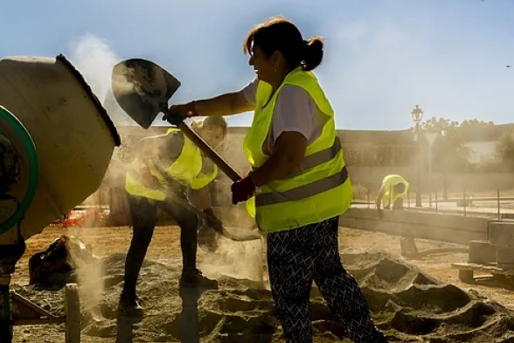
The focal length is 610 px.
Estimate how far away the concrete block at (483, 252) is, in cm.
669.9
